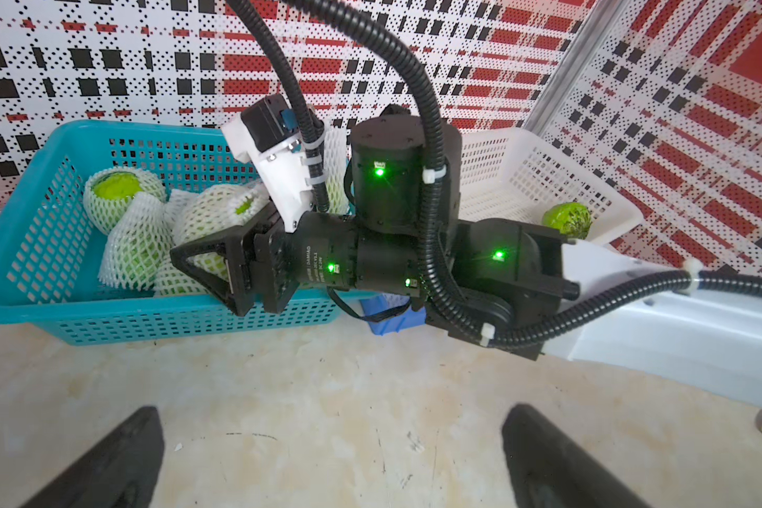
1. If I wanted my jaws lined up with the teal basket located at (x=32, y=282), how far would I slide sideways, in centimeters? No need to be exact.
Close to 27cm left.
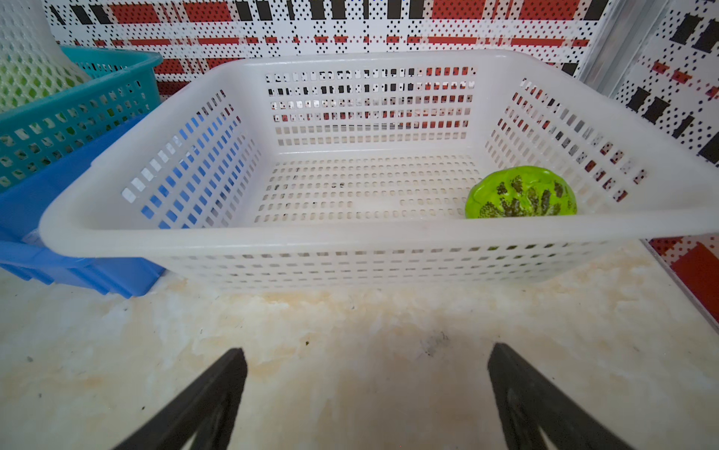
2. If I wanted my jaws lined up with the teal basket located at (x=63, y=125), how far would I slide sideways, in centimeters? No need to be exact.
Close to 28cm left.
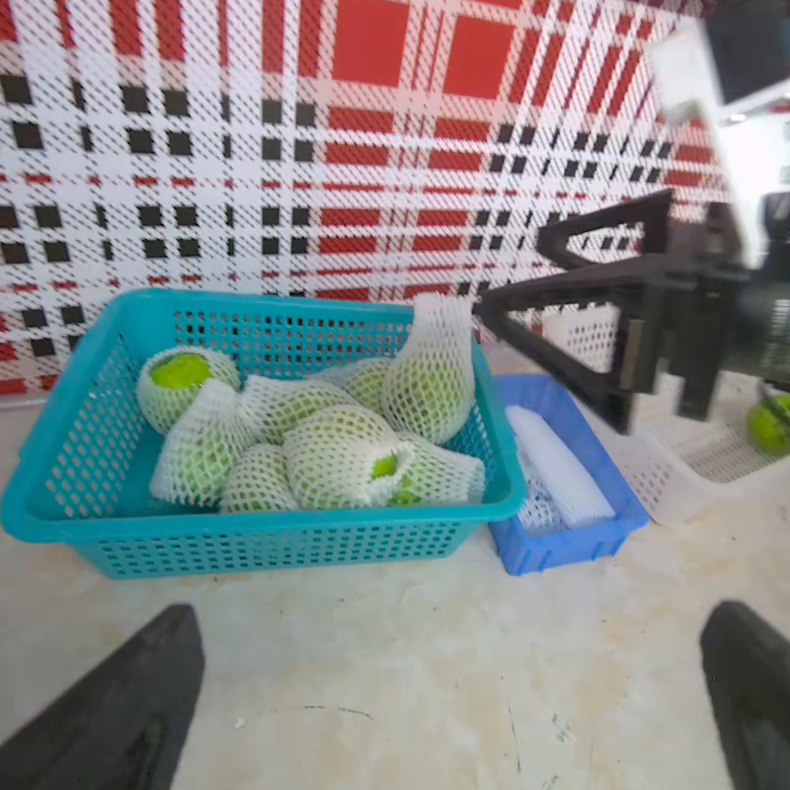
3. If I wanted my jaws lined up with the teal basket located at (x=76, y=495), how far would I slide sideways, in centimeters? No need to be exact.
Close to 27cm left.
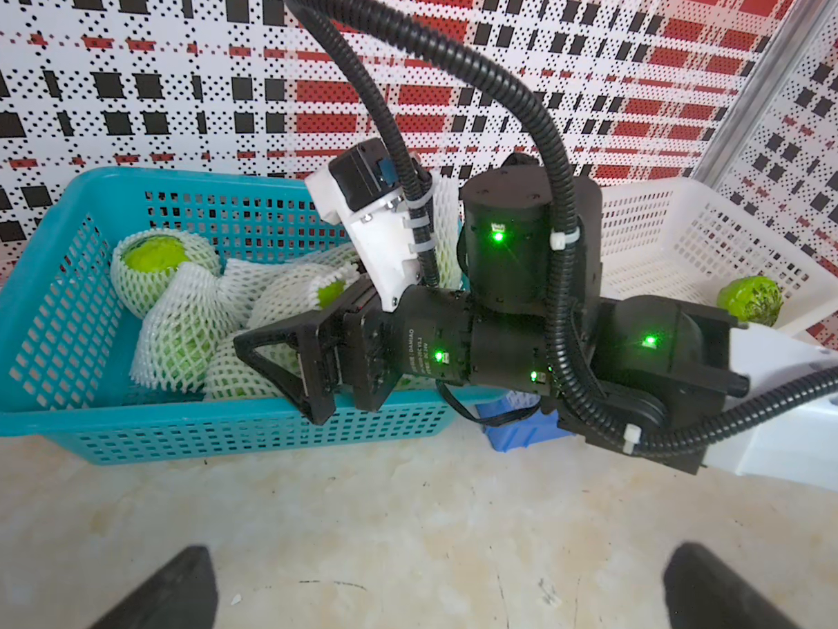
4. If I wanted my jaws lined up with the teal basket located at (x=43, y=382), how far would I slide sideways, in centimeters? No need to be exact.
Close to 27cm left.
